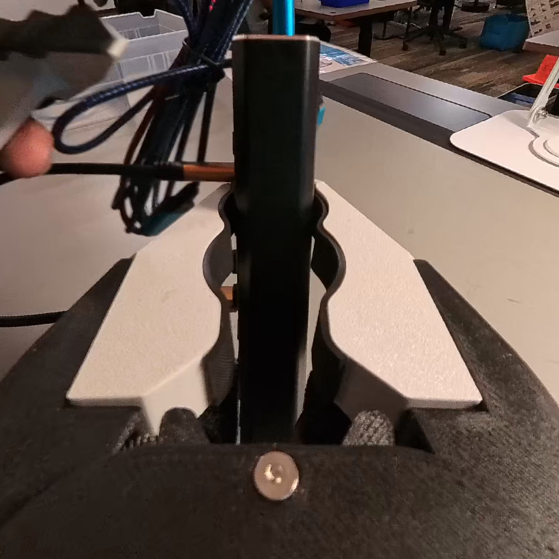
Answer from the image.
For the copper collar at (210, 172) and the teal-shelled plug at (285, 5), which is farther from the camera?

copper collar

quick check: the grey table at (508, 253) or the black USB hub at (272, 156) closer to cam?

black USB hub

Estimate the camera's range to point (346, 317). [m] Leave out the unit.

0.082

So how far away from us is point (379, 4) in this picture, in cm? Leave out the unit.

217.8

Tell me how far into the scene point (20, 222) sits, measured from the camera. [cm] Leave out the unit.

36.0

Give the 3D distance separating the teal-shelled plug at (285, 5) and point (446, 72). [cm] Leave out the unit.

378.6

